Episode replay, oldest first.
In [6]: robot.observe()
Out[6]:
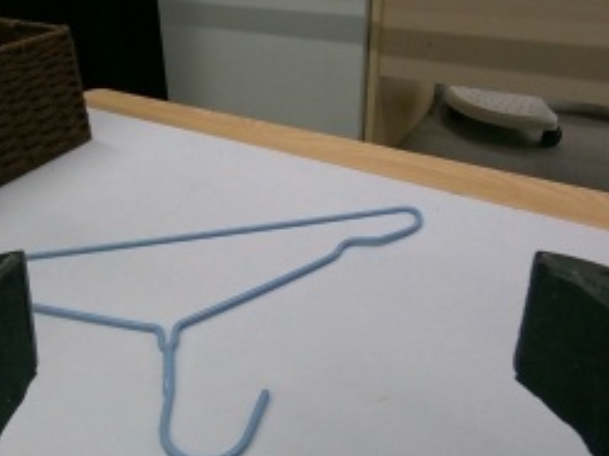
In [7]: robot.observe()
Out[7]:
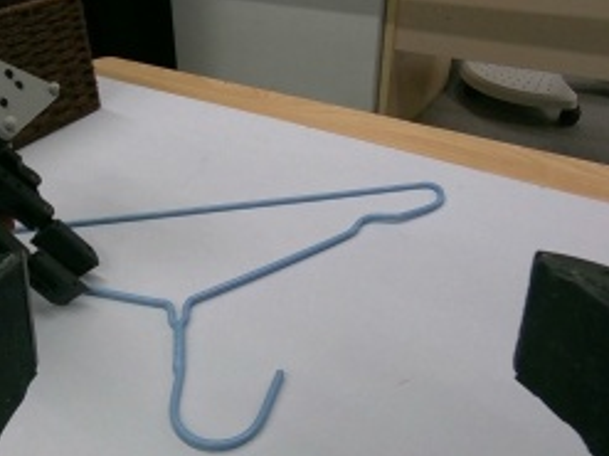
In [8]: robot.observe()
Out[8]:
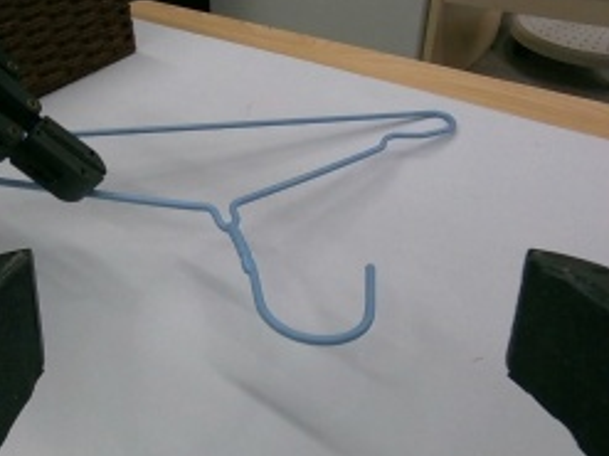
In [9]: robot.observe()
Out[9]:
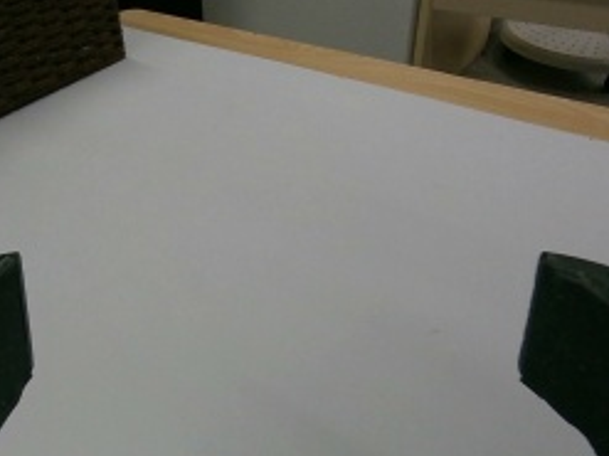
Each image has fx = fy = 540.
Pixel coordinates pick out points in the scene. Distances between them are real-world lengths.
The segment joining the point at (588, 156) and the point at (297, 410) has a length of 0.27 meters.
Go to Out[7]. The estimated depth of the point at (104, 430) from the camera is 0.25 meters.
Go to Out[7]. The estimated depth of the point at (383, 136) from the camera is 0.53 meters.
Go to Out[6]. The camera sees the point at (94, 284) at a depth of 0.36 meters.
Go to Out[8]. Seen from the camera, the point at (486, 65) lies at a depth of 1.85 meters.
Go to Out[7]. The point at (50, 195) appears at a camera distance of 0.41 meters.
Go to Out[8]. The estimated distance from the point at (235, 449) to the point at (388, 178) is 0.20 meters.
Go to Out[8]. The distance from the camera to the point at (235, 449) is 0.21 meters.
